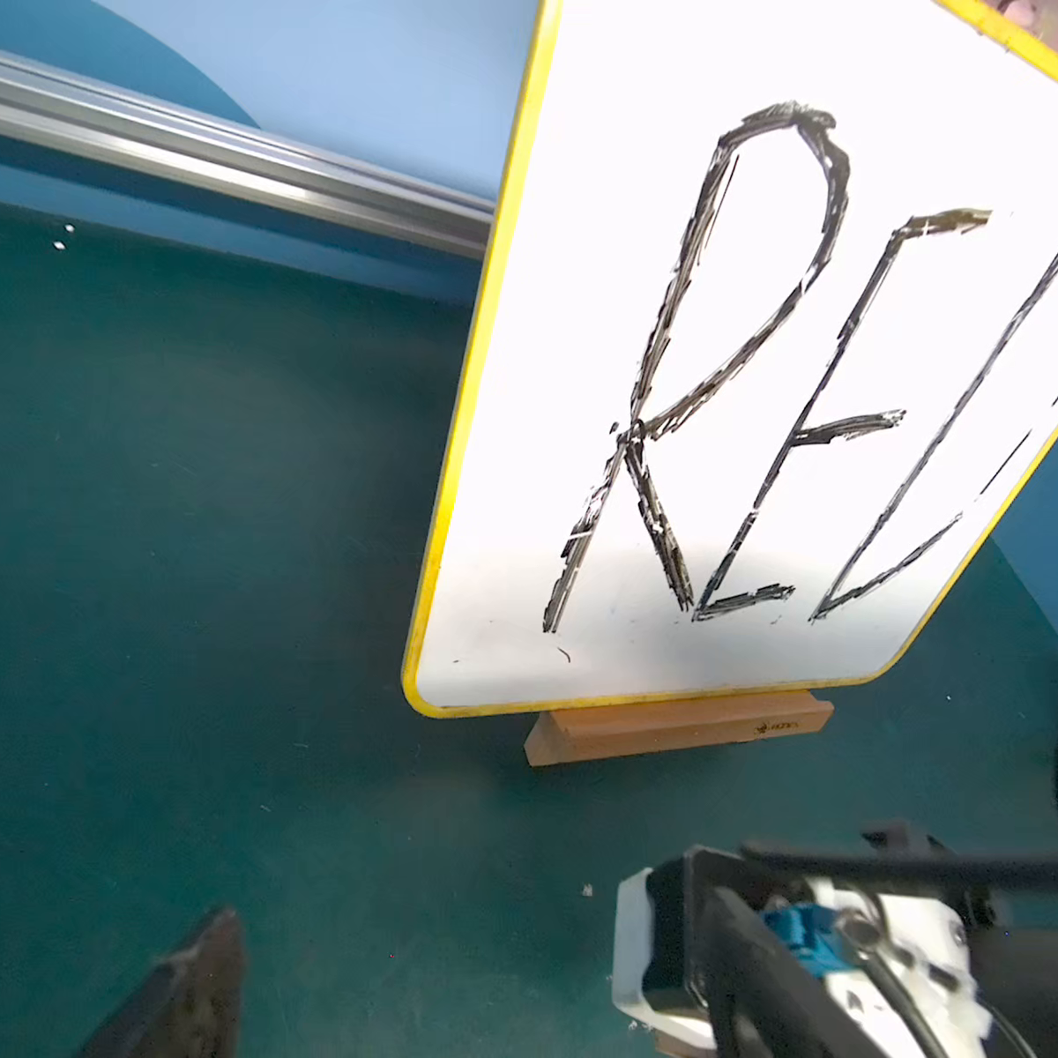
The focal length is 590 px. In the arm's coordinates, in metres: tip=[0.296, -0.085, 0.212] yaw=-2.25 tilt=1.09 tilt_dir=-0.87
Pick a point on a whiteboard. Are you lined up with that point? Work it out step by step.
Whiteboard: at (845, 233)
Where the gripper would land, going straight down: (302, 952)
Offset right in the image ≈ 0.132 m
Offset up in the image ≈ 0.201 m
Image right, in the arm's axes = (cos(yaw), sin(yaw)) = (cos(-2.25), sin(-2.25)) = (-0.628, -0.778)
Image up, in the arm's axes = (-sin(yaw), cos(yaw)) = (0.778, -0.628)
Move = offset right × image right + offset up × image up = 0.132 × (-0.628, -0.778) + 0.201 × (0.778, -0.628) = (0.073, -0.229) m
Target = tip + move = (0.296, -0.085) + (0.073, -0.229) = (0.369, -0.314) m
Distance to move = √(0.073² + (-0.229)²) = 0.240 m
Lined up (within 0.02 m)? 0.240 ≥ 0.02, so no
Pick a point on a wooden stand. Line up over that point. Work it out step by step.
Wooden stand: at (599, 733)
Where the gripper would land, going straight down: (302, 952)
Offset right in the image ≈ 0.123 m
Offset up in the image ≈ 0.085 m
Image right, in the arm's axes = (cos(yaw), sin(yaw)) = (cos(-2.25), sin(-2.25)) = (-0.628, -0.778)
Image up, in the arm's axes = (-sin(yaw), cos(yaw)) = (0.778, -0.628)
Move = offset right × image right + offset up × image up = 0.123 × (-0.628, -0.778) + 0.085 × (0.778, -0.628) = (-0.011, -0.149) m
Target = tip + move = (0.296, -0.085) + (-0.011, -0.149) = (0.285, -0.234) m
Distance to move = √((-0.011)² + (-0.149)²) = 0.149 m
Lined up already (within 0.02 m)? 0.149 ≥ 0.02, so no
